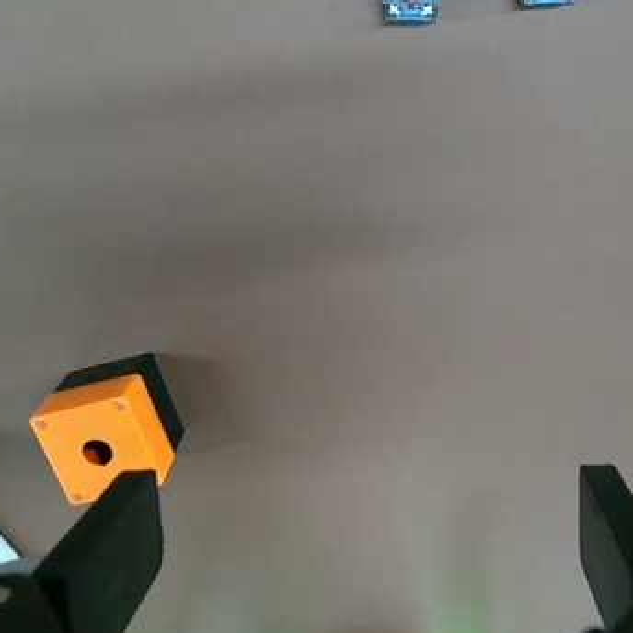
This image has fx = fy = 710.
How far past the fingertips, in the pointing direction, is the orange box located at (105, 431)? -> ~32.6 centimetres.
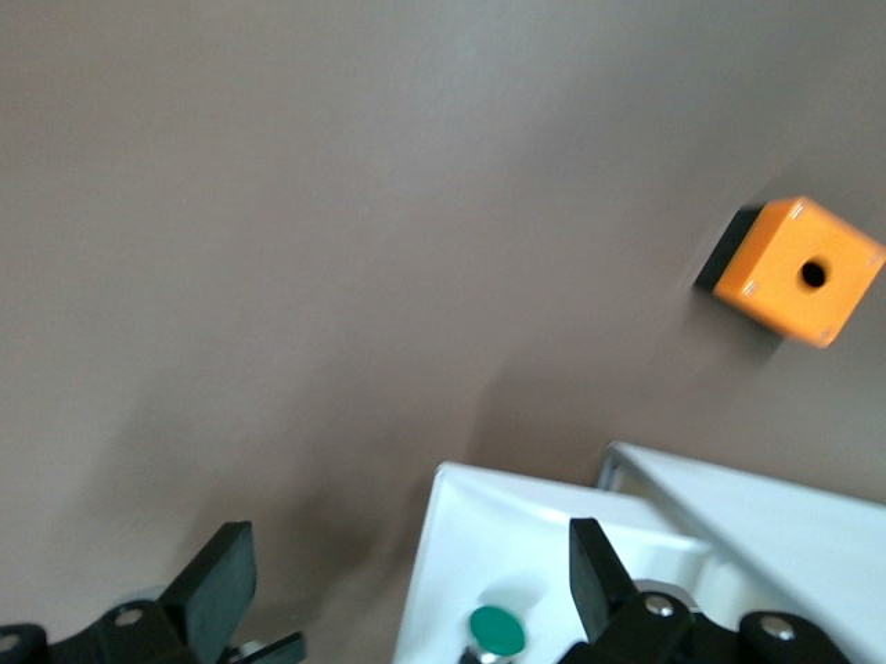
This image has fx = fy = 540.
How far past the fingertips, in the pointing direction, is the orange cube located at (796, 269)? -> ~20.1 centimetres.
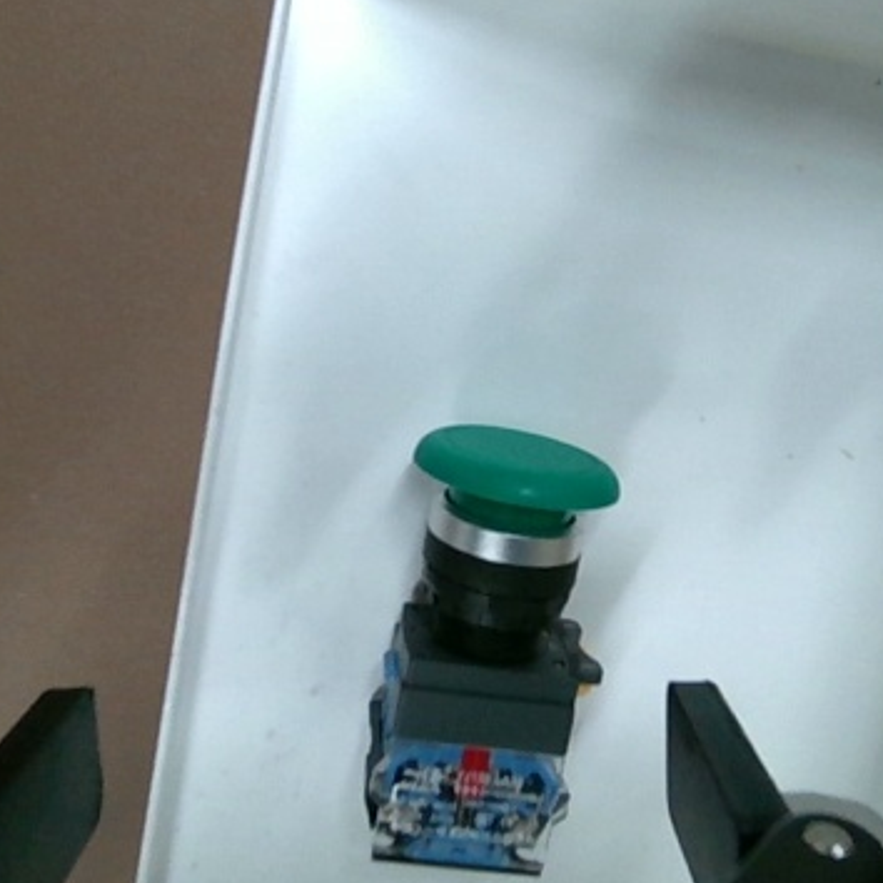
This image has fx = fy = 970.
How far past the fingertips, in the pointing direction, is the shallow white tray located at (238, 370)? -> ~3.4 centimetres.
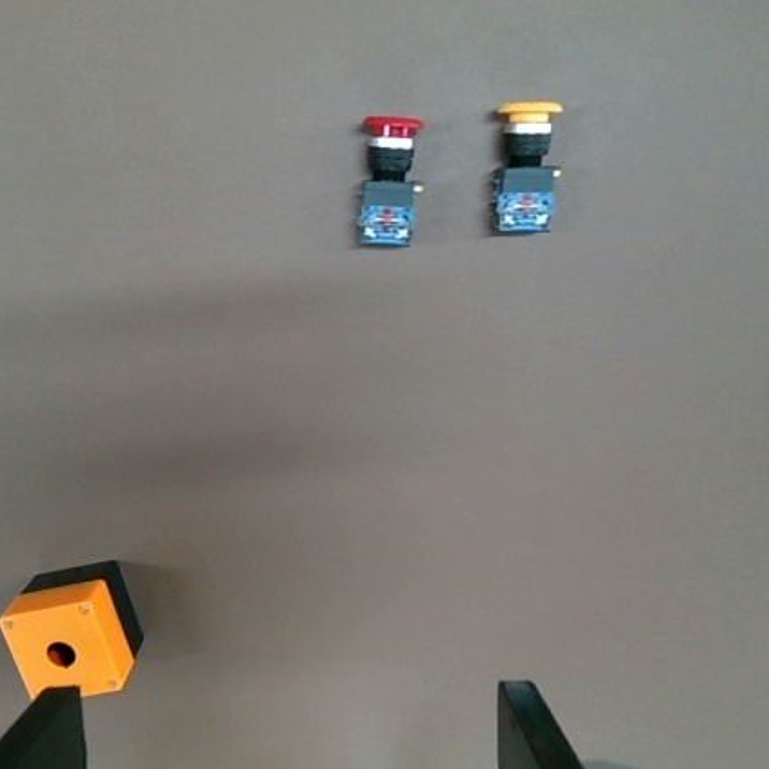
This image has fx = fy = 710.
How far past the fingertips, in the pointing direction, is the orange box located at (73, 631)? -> ~33.4 centimetres.
